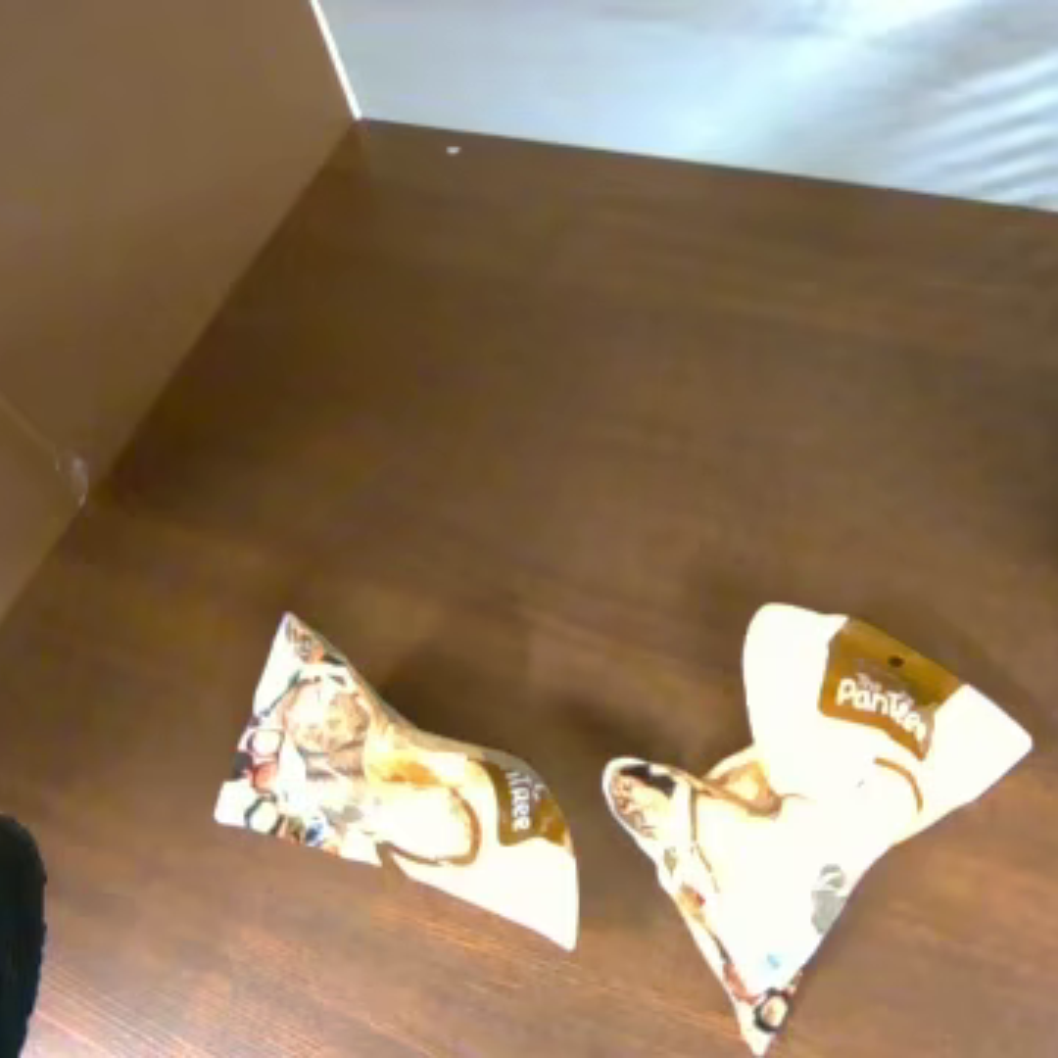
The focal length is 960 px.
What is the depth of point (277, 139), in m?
0.768
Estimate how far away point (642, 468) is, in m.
0.625
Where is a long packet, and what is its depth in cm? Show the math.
Pixel: (386, 794)
Endpoints: (252, 717), (570, 833)
Size in pixels = √((570 − 252)² + (833 − 717)²) = 338 px
Actual size ≈ 18.1 cm
Depth = focal length × actual size / size in pixels = 960 × 18.1 / 338 = 51.4 cm
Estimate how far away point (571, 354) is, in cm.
68.4
